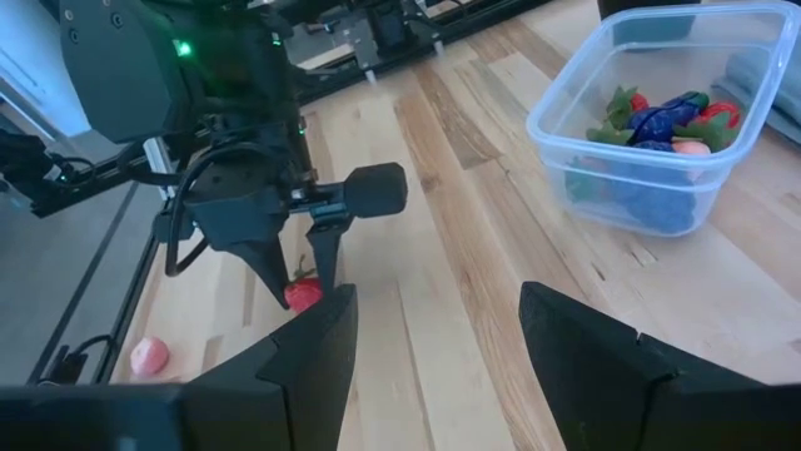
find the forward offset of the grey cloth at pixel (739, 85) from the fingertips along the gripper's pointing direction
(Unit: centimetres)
23.3 cm.

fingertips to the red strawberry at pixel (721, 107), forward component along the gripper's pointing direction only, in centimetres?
23.0 cm.

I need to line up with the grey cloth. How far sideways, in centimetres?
24.7 cm right.

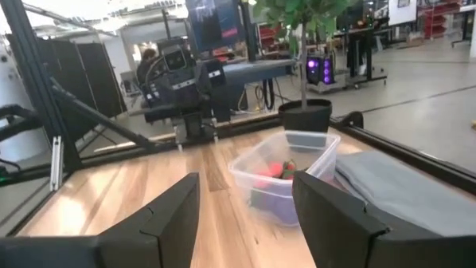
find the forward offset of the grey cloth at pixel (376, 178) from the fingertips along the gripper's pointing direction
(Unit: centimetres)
26.7 cm.

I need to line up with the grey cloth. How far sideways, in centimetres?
23.4 cm right.

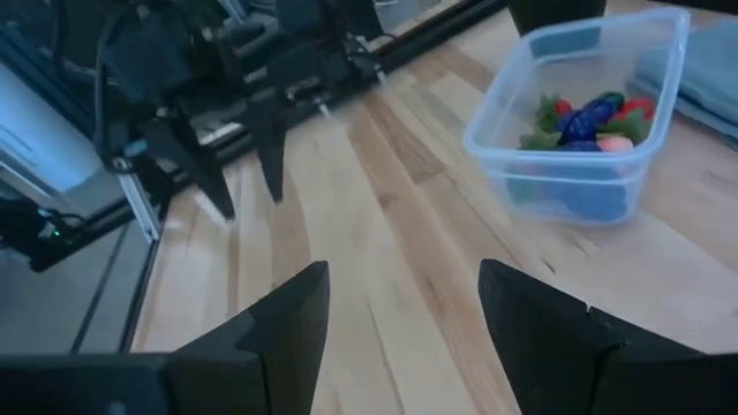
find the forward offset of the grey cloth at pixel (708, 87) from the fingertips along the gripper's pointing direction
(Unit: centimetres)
21.8 cm.

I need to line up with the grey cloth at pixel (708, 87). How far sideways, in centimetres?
25.8 cm right.

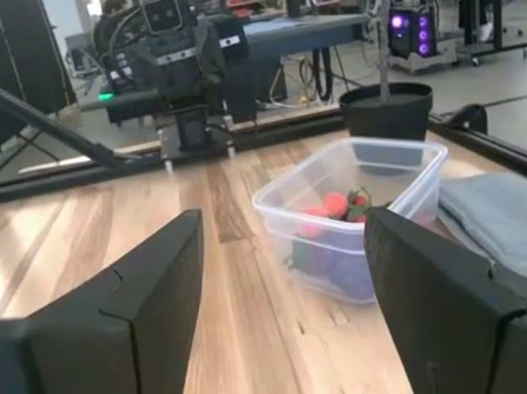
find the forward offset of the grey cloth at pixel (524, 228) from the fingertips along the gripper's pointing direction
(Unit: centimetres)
25.3 cm.

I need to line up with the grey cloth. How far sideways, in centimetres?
24.0 cm right.

